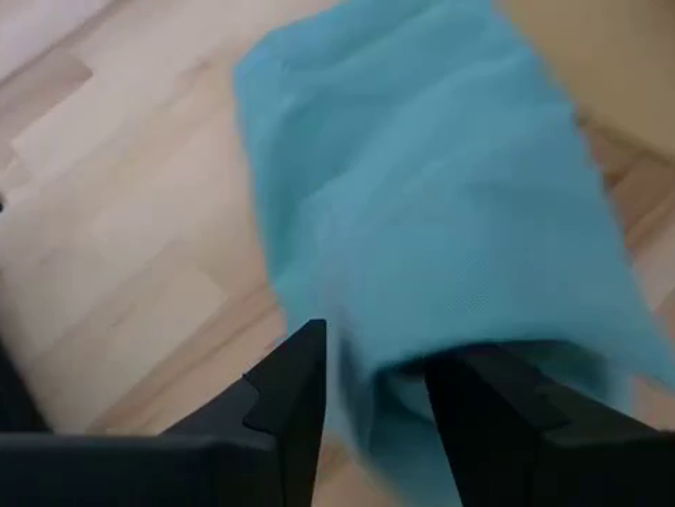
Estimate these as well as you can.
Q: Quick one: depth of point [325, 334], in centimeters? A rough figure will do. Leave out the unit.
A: 9
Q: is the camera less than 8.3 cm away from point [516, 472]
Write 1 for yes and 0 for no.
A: 1
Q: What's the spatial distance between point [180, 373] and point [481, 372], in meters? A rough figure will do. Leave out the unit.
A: 0.16
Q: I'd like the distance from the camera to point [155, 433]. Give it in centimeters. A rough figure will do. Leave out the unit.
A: 19
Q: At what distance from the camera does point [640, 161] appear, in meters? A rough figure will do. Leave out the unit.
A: 0.21
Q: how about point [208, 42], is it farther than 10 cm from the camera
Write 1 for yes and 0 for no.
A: 1
